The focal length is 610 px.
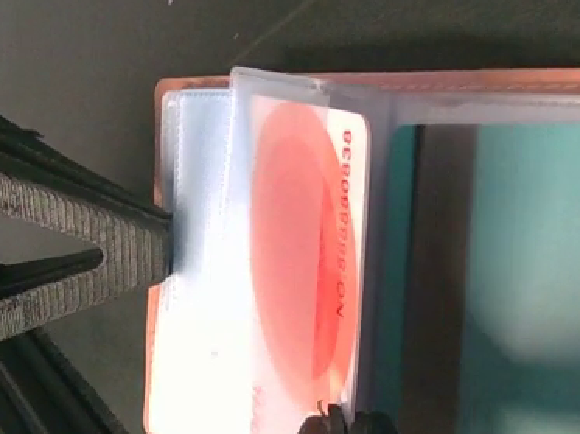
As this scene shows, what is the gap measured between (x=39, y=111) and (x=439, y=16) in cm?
18.5

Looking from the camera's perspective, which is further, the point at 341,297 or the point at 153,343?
the point at 153,343

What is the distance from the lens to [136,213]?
14.8 centimetres

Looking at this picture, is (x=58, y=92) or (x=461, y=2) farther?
(x=58, y=92)

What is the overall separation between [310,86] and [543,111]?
41mm

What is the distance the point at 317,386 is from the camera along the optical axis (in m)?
0.111

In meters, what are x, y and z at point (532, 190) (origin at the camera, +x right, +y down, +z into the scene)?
(0.037, -0.004, 0.090)

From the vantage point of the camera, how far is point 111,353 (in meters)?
0.210

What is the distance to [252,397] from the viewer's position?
128 mm

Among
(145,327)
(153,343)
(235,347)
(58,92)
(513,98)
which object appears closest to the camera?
(513,98)

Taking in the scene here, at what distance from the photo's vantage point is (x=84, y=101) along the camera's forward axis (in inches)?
8.43

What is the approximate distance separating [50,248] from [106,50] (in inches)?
3.47

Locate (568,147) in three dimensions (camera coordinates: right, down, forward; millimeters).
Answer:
(40, -10, 85)

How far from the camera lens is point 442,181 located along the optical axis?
0.101m

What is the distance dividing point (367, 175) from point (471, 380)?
3.8 centimetres

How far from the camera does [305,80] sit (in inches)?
4.37

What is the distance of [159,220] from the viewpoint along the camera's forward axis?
15.0 centimetres

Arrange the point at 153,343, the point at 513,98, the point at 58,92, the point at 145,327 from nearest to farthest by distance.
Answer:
the point at 513,98 → the point at 153,343 → the point at 145,327 → the point at 58,92

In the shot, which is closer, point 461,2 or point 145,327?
point 461,2

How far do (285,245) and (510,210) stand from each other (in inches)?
1.74

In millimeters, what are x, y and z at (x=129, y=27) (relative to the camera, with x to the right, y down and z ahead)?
(-48, -57, 188)

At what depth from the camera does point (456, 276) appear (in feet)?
0.327

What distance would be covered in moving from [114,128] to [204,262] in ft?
0.256
